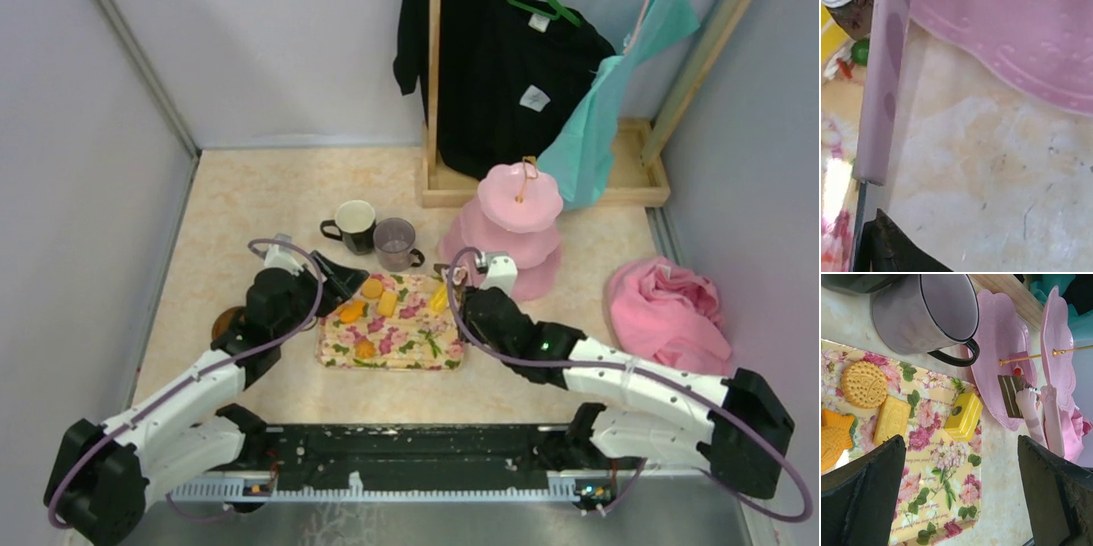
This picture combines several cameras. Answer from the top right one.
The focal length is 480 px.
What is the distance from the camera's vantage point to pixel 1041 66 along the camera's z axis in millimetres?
240

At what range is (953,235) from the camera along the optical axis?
24.8 centimetres

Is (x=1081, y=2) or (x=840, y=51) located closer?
(x=840, y=51)

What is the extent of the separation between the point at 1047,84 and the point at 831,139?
0.357 ft

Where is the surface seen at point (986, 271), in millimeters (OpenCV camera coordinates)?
(13, 68, 247)

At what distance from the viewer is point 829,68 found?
0.23 meters

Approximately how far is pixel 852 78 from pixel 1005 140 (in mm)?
85

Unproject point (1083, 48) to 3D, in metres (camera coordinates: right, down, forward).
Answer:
(0.058, -0.041, 0.251)

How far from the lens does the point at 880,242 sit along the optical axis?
11.1 cm

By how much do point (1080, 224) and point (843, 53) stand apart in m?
0.14

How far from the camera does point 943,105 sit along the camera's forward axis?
10.03 inches

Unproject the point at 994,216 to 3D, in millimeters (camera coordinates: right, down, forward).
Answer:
(17, 41, 250)

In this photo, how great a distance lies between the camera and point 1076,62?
0.25 metres

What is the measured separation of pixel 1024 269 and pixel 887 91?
0.15 meters

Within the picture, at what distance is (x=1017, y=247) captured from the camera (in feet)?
0.82

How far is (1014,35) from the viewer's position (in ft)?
0.81

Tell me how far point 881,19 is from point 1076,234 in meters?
0.17

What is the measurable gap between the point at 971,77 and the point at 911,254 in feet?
0.54

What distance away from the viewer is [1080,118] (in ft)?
0.84
